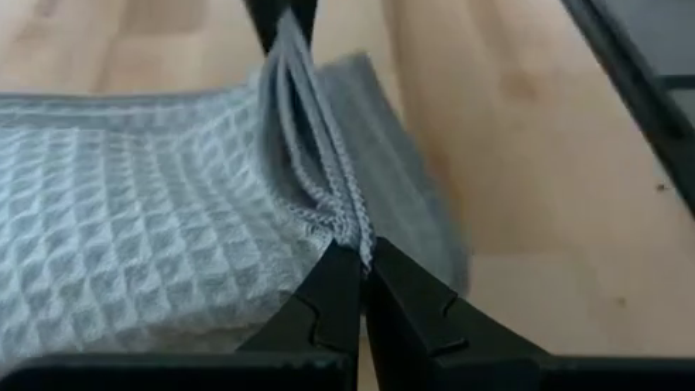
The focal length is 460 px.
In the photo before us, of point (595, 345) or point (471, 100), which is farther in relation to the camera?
point (471, 100)

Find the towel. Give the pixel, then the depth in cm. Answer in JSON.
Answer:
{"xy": [74, 223], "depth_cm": 15.3}

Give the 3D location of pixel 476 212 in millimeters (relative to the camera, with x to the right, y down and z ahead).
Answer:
(55, 7, 202)

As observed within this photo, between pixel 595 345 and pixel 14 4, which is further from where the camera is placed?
pixel 14 4

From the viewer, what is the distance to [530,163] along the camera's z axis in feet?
0.722

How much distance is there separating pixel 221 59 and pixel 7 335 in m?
0.157

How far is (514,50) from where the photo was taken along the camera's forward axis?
26.7 cm

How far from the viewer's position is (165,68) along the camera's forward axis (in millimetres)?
229

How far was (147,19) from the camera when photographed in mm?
250

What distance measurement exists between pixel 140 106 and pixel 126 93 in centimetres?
3.2

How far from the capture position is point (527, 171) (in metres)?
0.217

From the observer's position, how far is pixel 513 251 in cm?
19.2

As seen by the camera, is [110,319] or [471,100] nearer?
[110,319]

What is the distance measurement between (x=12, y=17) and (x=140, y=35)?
7.9 cm

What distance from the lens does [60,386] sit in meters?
0.033

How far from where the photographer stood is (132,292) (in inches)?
5.52

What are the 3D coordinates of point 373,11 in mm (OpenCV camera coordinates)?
(15, -111, 276)

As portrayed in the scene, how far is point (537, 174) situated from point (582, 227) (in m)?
0.032
